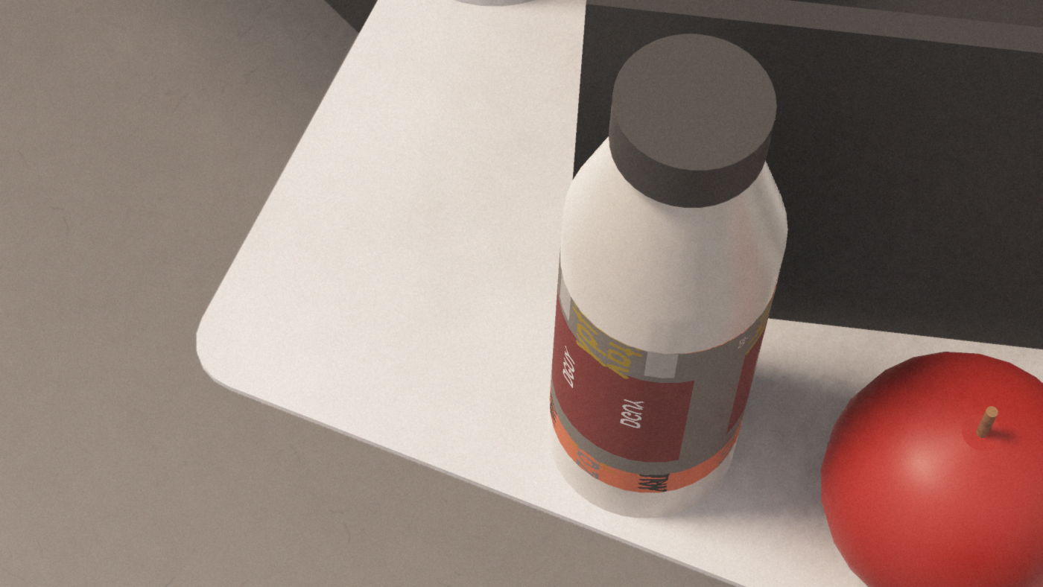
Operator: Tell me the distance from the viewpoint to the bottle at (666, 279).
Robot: 16.3 inches
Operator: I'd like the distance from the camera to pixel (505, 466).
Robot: 20.1 inches
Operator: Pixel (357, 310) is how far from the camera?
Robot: 20.9 inches
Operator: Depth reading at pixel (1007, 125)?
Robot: 17.6 inches
